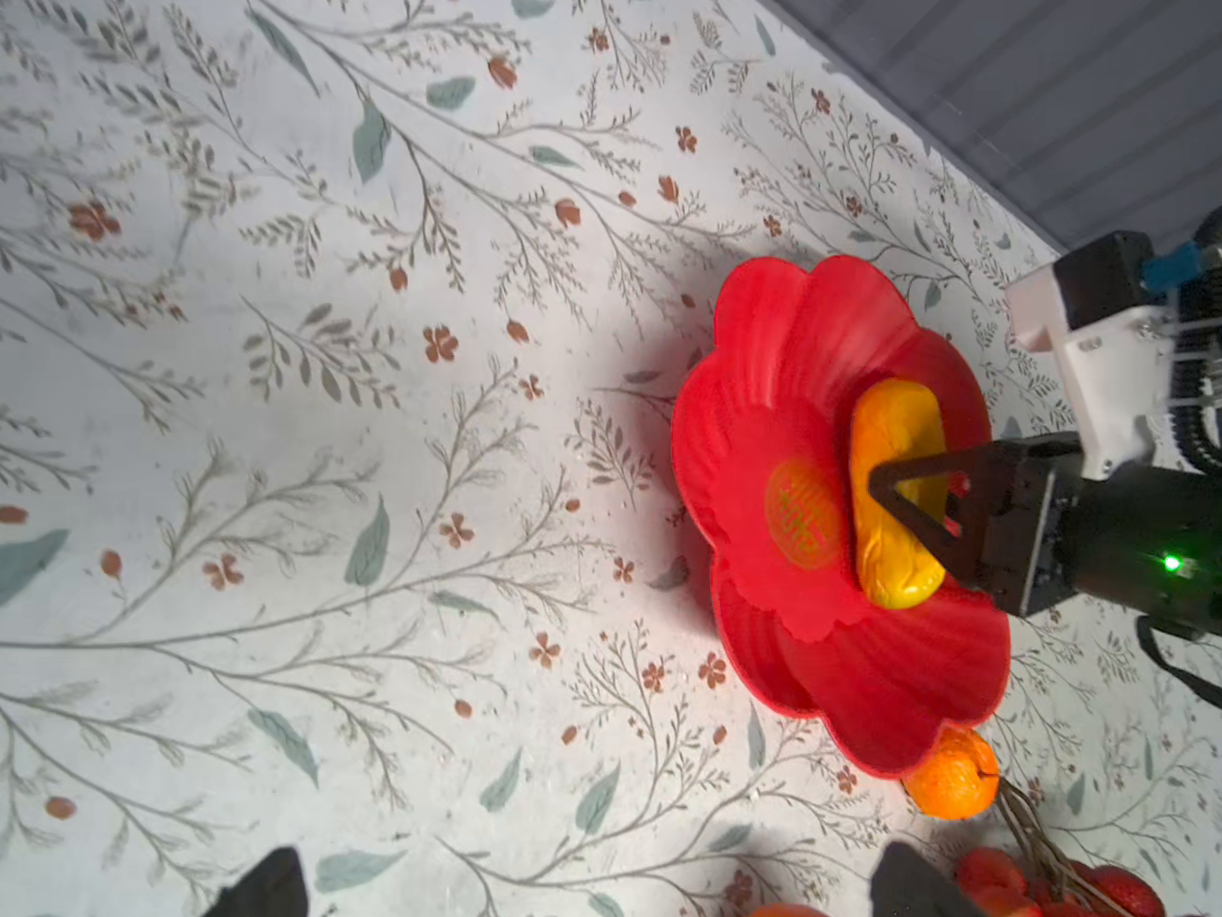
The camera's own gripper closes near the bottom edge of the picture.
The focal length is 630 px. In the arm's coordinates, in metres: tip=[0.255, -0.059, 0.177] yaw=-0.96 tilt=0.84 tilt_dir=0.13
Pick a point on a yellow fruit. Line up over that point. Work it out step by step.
Yellow fruit: pixel (900, 573)
Going straight down, the gripper lands at: (383, 773)
Error right in the image ≈ 0.260 m
Error up in the image ≈ 0.084 m
Image right, in the arm's axes = (cos(yaw), sin(yaw)) = (cos(-0.96), sin(-0.96)) = (0.574, -0.819)
Image up, in the arm's axes = (-sin(yaw), cos(yaw)) = (0.819, 0.574)
Move = error right × image right + error up × image up = 0.260 × (0.574, -0.819) + 0.084 × (0.819, 0.574) = (0.218, -0.165) m
Goal = tip + move = (0.255, -0.059) + (0.218, -0.165) = (0.473, -0.224) m
Length of the move = √(0.218² + (-0.165)²) = 0.273 m
Lined up before moving (within 0.02 m)? 0.273 ≥ 0.02, so no
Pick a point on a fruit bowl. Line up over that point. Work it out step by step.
Fruit bowl: pixel (894, 674)
Going straight down, the gripper lands at: (383, 773)
Error right in the image ≈ 0.268 m
Error up in the image ≈ 0.034 m
Image right, in the arm's axes = (cos(yaw), sin(yaw)) = (cos(-0.96), sin(-0.96)) = (0.574, -0.819)
Image up, in the arm's axes = (-sin(yaw), cos(yaw)) = (0.819, 0.574)
Move = error right × image right + error up × image up = 0.268 × (0.574, -0.819) + 0.034 × (0.819, 0.574) = (0.182, -0.200) m
Goal = tip + move = (0.255, -0.059) + (0.182, -0.200) = (0.437, -0.259) m
Length of the move = √(0.182² + (-0.200)²) = 0.270 m
Lined up before moving (within 0.02 m)? 0.270 ≥ 0.02, so no
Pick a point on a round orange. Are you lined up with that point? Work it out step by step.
Round orange: pixel (950, 786)
Going straight down, the gripper lands at: (383, 773)
Error right in the image ≈ 0.287 m
Error up in the image ≈ -0.020 m
Image right, in the arm's axes = (cos(yaw), sin(yaw)) = (cos(-0.96), sin(-0.96)) = (0.574, -0.819)
Image up, in the arm's axes = (-sin(yaw), cos(yaw)) = (0.819, 0.574)
Move = error right × image right + error up × image up = 0.287 × (0.574, -0.819) + (-0.020) × (0.819, 0.574) = (0.148, -0.247) m
Goal = tip + move = (0.255, -0.059) + (0.148, -0.247) = (0.403, -0.306) m
Length of the move = √(0.148² + (-0.247)²) = 0.288 m
Lined up (within 0.02 m)? 0.288 ≥ 0.02, so no
